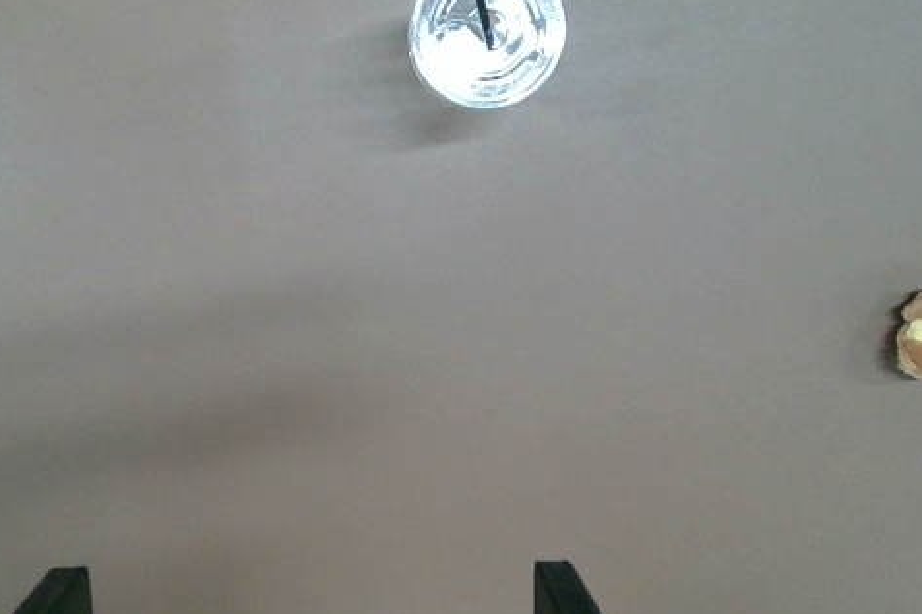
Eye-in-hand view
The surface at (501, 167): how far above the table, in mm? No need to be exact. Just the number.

0

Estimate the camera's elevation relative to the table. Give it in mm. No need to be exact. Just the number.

634

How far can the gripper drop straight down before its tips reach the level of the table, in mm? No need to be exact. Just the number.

483

